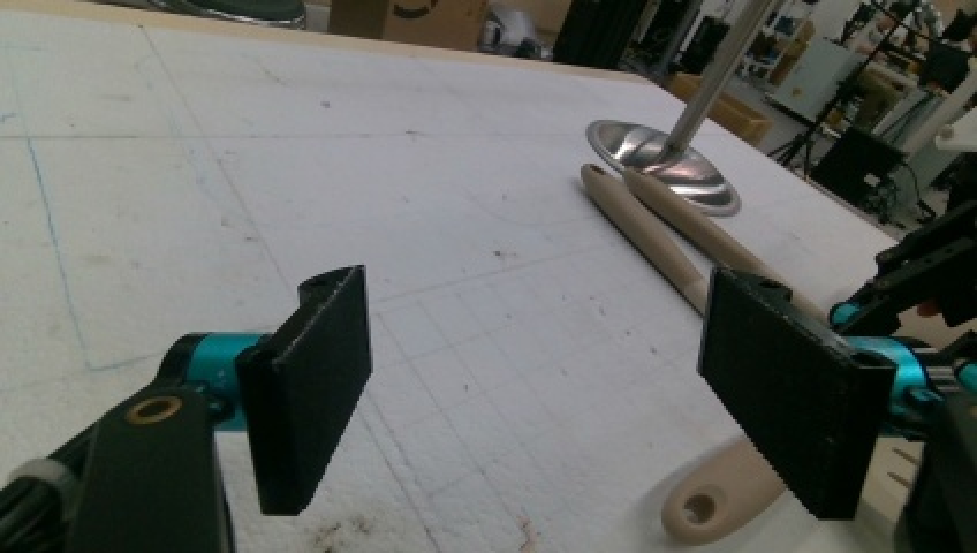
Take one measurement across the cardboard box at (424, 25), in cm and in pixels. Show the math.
True size ~ 57.6 cm
Edge pixels: (330, 25), (482, 25)
Size in pixels = 482 - 330 = 152 px
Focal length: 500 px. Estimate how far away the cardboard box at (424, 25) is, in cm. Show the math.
Distance = focal length * true size / size in pixels = 500 * 57.6 / 152 = 189.5 cm
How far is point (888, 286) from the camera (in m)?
0.279
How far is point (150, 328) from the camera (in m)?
0.162
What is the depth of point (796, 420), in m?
0.074
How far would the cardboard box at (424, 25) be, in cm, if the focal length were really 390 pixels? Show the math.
Distance = focal length * true size / size in pixels = 390 * 57.6 / 152 = 147.8 cm
